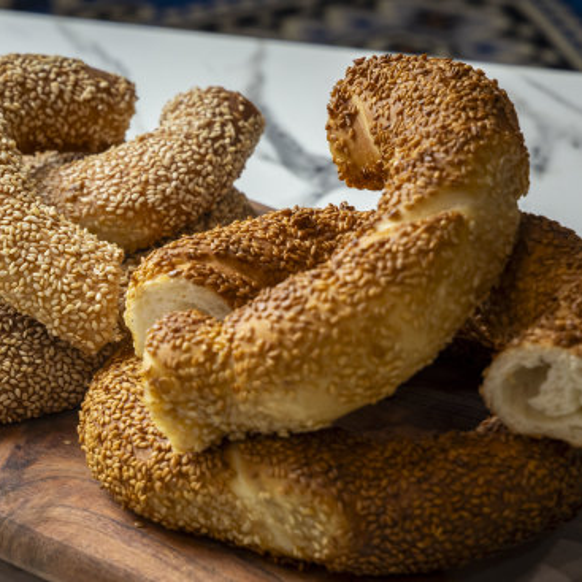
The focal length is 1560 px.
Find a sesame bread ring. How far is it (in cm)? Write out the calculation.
Location: (367, 278)
Opposite edges: (199, 449), (506, 97)
Apparent size = √((506 − 199)² + (449 − 97)²) = 467 px
Physical size ≈ 12.5 cm
Depth = focal length × physical size / apparent size = 1560 × 12.5 / 467 = 41.8 cm
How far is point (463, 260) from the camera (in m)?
0.413
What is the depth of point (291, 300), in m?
0.413
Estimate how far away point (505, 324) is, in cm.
43.5
